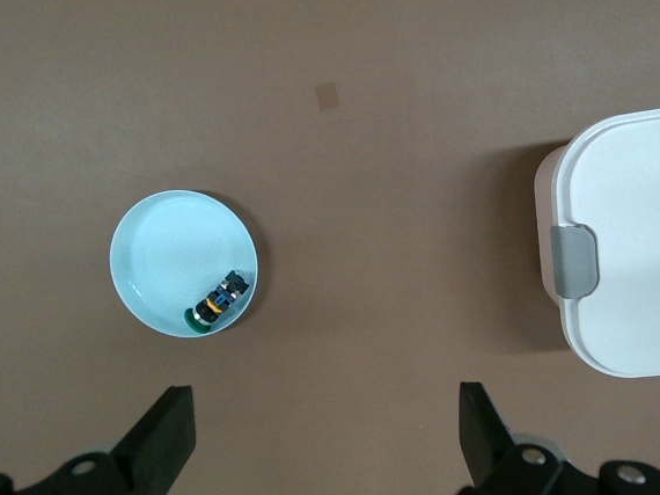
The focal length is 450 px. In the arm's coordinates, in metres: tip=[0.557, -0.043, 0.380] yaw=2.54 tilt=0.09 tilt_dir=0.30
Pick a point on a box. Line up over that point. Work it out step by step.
Box: pixel (643, 205)
Where the gripper would land: (366, 223)
Offset right in the image: about 0.240 m
Offset up in the image: about 0.035 m
Image right, in the arm's axes = (cos(yaw), sin(yaw)) = (cos(2.54), sin(2.54)) = (-0.824, 0.566)
Image up, in the arm's axes = (-sin(yaw), cos(yaw)) = (-0.566, -0.824)
Move = offset right * image right + offset up * image up = 0.240 * (-0.824, 0.566) + 0.035 * (-0.566, -0.824) = (-0.218, 0.107) m
Target = tip + move = (0.557, -0.043) + (-0.218, 0.107) = (0.339, 0.064) m
Length of the move = sqrt((-0.218)^2 + 0.107^2) = 0.243 m
Lined up already (within 0.02 m)? 0.243 >= 0.02, so no
